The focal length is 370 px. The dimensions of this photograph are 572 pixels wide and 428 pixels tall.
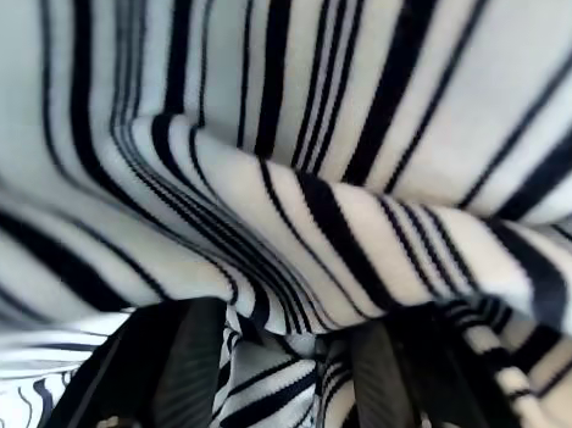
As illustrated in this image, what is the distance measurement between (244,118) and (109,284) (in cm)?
3.7

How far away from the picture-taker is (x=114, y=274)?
61mm

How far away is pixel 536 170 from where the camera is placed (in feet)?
0.179

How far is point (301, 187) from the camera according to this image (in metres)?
0.060

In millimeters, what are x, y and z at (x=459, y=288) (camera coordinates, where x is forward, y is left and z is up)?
(55, -26, -11)

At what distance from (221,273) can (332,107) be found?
0.119 ft

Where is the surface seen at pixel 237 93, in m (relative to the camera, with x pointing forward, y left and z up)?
(0.067, 0.009, 0.021)

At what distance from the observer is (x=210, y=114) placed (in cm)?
6.8

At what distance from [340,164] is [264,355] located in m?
0.050

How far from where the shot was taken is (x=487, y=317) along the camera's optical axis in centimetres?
6.5

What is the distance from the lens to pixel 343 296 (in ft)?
0.205

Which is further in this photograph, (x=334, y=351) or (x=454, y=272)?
(x=334, y=351)

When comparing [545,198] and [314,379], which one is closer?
[545,198]

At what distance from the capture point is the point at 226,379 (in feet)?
0.277

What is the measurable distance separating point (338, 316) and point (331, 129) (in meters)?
0.033

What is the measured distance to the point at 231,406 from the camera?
0.088 meters
